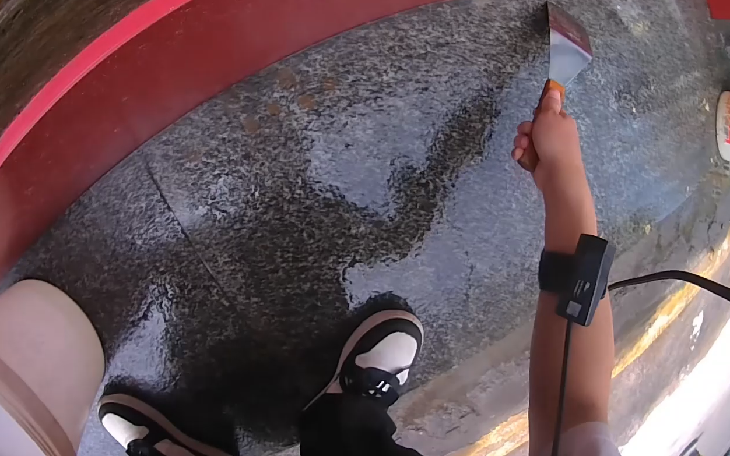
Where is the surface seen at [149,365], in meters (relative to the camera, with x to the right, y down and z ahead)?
(-0.308, 0.185, 0.413)

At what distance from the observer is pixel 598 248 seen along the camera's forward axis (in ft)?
0.746

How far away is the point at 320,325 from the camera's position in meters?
0.459

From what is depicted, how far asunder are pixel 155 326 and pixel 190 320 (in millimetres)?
53

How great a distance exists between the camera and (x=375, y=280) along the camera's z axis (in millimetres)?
461

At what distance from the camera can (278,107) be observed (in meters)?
0.372

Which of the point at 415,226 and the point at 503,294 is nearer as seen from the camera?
the point at 415,226

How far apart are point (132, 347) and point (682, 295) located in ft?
5.067

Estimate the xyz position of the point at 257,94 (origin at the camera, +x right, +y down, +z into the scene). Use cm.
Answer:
(-11.7, -14.9, 36.2)

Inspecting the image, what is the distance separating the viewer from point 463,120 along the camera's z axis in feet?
1.394

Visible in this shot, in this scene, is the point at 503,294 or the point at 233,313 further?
the point at 503,294

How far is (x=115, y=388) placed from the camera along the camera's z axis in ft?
1.344

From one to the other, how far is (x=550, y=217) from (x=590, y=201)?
0.144ft

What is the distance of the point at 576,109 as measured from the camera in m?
0.456

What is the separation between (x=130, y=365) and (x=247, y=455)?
0.836ft

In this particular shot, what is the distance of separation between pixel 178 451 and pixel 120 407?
109mm

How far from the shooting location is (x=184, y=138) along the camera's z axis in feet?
1.166

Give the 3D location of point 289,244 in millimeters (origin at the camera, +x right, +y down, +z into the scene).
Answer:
(-90, 19, 420)

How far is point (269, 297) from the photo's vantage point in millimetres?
431

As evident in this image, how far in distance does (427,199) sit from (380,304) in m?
0.153
